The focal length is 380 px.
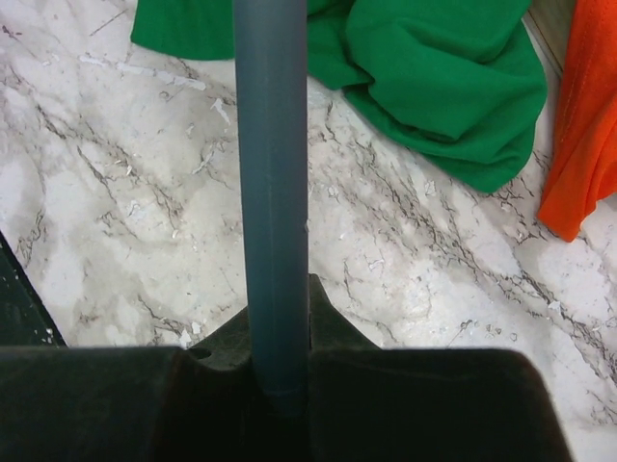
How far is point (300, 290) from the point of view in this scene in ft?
0.22

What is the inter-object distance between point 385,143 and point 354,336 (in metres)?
0.21

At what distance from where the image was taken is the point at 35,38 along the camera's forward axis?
26.4 centimetres

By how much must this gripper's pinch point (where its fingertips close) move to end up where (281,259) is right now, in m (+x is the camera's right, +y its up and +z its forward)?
(0.002, 0.014, -0.087)

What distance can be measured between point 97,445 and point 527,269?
0.29m

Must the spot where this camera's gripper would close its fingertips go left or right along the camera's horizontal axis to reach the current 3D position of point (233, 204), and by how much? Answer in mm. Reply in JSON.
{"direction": "left", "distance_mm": 47}

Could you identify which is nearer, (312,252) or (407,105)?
(407,105)

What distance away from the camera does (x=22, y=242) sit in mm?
262

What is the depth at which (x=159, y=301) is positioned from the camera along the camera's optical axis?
0.865 ft

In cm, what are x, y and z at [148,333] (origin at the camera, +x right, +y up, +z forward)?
(-11.3, -7.0, 26.3)

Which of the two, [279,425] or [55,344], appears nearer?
[279,425]

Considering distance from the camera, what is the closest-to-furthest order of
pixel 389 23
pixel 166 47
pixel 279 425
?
pixel 279 425, pixel 389 23, pixel 166 47

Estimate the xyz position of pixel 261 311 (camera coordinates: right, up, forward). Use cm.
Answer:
(-0.8, -1.4, 6.6)

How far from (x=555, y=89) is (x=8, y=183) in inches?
15.48

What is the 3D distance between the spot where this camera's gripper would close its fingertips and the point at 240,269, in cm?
12.3

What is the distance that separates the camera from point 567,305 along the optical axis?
26.9 centimetres

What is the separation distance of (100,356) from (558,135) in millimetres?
298

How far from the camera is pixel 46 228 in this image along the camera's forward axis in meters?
0.26

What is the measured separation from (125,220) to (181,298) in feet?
0.22

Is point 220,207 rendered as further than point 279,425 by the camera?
Yes

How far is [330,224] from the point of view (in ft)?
0.87

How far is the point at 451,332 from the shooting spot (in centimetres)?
26.7

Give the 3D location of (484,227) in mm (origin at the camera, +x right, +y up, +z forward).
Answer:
(124, 4, 268)

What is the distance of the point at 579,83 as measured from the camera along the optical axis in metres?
0.23

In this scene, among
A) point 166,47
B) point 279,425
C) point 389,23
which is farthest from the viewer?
point 166,47

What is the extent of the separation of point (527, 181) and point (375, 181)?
10.9cm

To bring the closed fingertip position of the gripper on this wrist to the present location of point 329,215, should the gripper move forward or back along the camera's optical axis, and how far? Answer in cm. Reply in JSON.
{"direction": "forward", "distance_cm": 11.7}
